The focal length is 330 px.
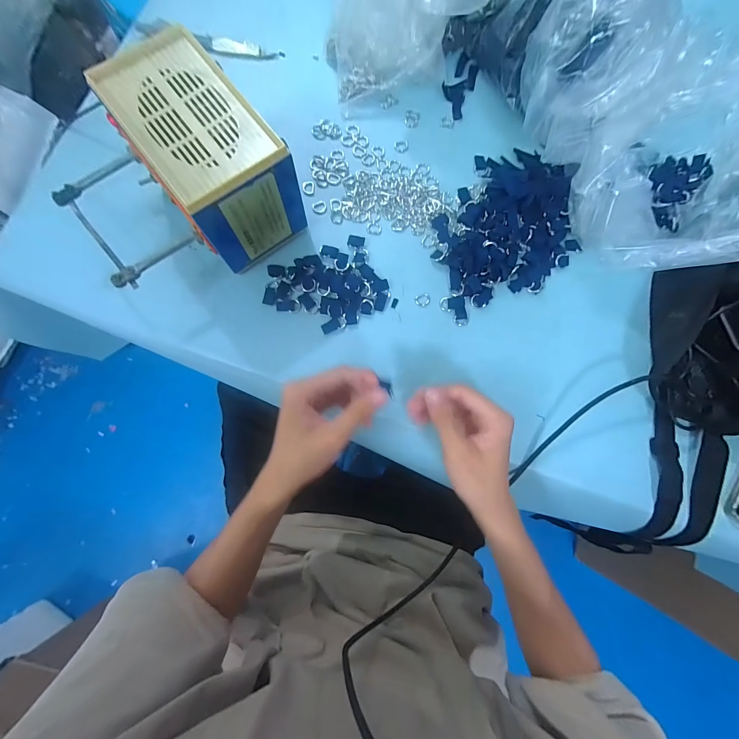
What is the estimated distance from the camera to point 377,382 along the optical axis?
0.998 feet

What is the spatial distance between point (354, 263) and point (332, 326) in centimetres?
8.6

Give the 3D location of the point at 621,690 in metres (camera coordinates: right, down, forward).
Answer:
(0.249, 0.318, 0.322)

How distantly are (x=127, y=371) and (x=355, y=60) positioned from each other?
111.3 centimetres

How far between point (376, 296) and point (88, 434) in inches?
47.03

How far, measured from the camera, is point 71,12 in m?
1.054

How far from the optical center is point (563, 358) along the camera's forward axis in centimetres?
40.0

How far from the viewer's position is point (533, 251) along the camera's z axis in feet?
1.373

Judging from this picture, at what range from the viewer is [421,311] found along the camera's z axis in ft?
1.330

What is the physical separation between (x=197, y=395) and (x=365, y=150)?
0.991 m

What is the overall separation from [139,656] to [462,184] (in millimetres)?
597

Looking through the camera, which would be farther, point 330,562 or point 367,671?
point 330,562

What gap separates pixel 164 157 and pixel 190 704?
1.470 feet

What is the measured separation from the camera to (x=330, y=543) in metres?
0.467

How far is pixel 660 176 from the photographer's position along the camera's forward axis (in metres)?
0.428

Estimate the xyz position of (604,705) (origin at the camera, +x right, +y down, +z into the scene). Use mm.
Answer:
(216, 308, 299)

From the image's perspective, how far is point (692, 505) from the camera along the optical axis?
0.366m

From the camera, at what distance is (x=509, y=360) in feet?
1.326

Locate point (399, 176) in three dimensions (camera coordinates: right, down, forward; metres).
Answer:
(0.041, -0.259, 0.438)

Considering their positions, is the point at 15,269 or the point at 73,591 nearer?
the point at 15,269

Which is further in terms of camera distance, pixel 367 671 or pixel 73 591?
pixel 73 591

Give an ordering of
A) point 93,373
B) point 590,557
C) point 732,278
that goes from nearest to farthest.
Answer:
point 732,278, point 590,557, point 93,373

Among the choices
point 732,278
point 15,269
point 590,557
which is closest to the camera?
point 732,278
